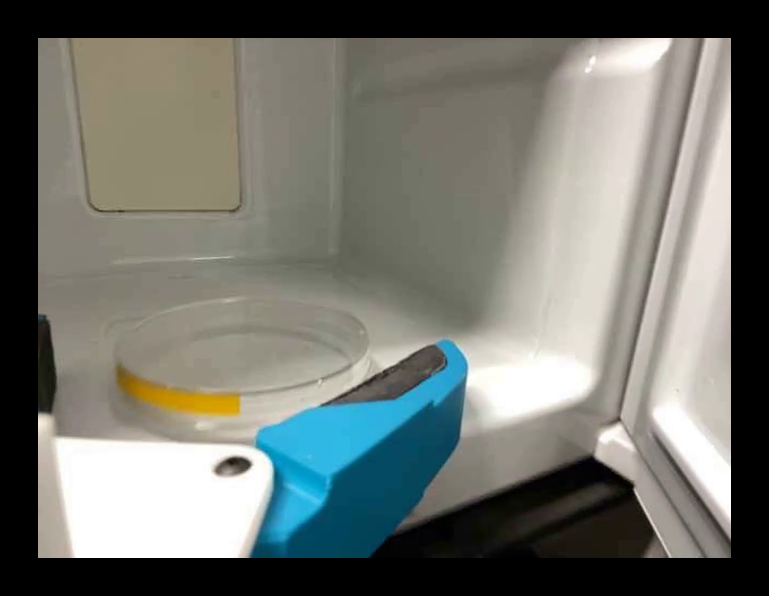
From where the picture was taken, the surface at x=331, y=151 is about 15.6 inches away.
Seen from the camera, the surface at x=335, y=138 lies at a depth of 15.5 inches.
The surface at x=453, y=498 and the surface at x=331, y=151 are 11.7 inches apart.
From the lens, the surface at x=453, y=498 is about 7.3 inches away.
